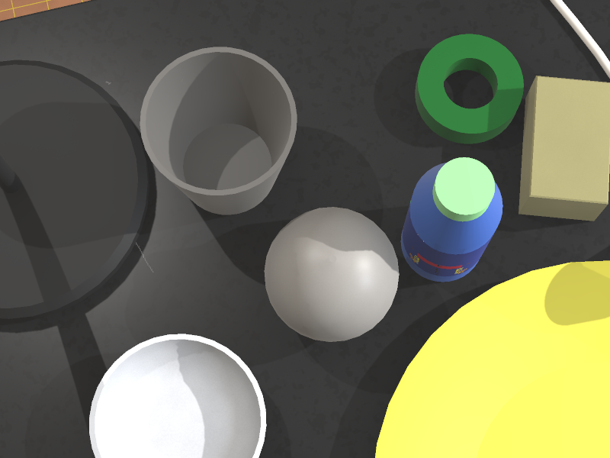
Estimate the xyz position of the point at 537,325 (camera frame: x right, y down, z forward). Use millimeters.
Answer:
(132, 55, 737)

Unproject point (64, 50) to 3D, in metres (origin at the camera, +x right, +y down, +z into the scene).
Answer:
(-0.147, -0.109, 0.792)

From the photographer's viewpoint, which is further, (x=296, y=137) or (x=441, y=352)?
(x=296, y=137)

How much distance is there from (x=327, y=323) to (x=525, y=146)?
0.169 meters

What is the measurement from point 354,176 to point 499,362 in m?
0.139

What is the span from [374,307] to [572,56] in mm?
217

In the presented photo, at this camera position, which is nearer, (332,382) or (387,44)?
(332,382)

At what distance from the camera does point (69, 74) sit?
77.0cm

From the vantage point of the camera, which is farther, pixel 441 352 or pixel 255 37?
pixel 255 37

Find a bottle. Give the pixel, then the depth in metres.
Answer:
(451, 219), 0.661 metres

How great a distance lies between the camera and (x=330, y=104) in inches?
30.83

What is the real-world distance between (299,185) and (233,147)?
0.045m

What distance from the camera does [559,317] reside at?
0.738 meters

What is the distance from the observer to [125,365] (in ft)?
2.365

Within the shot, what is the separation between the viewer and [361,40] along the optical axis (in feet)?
2.603

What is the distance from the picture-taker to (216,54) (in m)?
0.703

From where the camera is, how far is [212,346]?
0.720m

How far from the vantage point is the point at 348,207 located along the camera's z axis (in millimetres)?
767
